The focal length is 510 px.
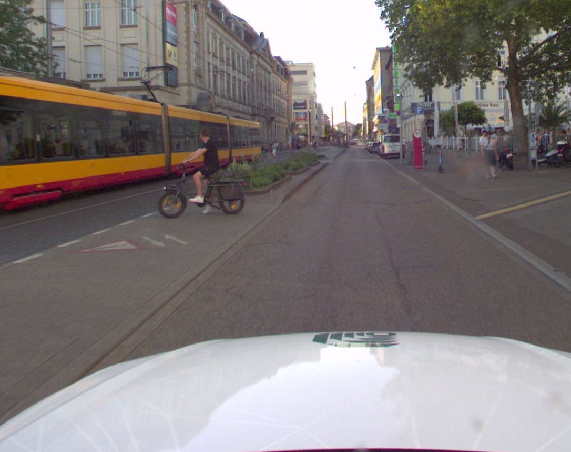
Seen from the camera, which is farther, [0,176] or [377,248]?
[0,176]

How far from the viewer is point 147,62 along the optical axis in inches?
1836

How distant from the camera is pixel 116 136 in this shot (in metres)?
22.6

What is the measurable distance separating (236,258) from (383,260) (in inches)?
78.8

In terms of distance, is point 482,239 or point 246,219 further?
point 246,219

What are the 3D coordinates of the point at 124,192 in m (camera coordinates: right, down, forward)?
(-5.52, -1.27, 18.77)

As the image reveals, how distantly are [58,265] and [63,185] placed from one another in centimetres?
833

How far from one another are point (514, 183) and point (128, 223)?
11.8 meters

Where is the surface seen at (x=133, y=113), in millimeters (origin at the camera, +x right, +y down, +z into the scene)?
(-5447, -4129, 19042)

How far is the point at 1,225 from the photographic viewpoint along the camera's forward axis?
11.6 m

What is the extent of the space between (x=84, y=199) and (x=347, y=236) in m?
10.8

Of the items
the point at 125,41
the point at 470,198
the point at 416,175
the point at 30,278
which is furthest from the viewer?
the point at 125,41

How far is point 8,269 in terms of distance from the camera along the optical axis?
7.10 metres

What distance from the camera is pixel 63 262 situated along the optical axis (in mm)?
7434

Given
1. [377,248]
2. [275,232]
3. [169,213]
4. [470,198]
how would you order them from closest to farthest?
[377,248], [275,232], [169,213], [470,198]

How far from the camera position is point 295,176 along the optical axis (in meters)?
21.9

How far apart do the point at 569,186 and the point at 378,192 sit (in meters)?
5.54

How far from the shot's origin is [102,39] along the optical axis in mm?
46938

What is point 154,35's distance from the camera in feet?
152

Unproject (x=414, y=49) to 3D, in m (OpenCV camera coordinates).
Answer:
(6.53, -8.66, 24.03)

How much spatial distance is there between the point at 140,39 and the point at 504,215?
1729 inches

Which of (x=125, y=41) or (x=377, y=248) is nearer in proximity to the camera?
(x=377, y=248)

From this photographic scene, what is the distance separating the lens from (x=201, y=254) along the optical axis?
7570 millimetres
